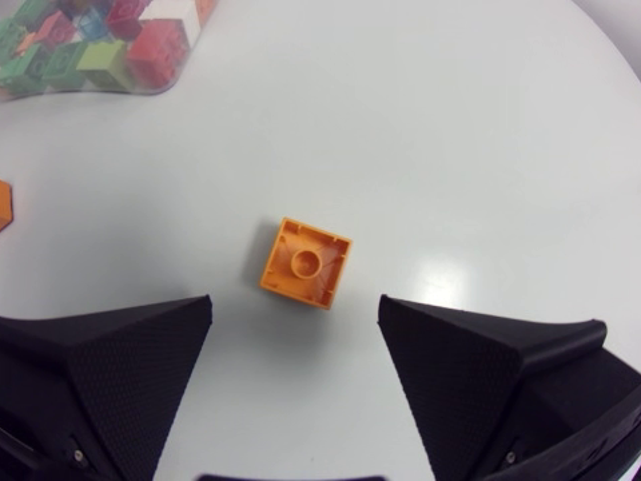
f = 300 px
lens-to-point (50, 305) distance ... 0.13 m
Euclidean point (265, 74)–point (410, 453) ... 0.24 m
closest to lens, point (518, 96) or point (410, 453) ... Point (410, 453)
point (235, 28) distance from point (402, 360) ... 0.21 m
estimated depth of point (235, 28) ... 0.17 m
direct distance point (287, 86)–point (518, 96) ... 0.17 m
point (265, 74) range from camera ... 0.16 m
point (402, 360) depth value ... 0.09 m
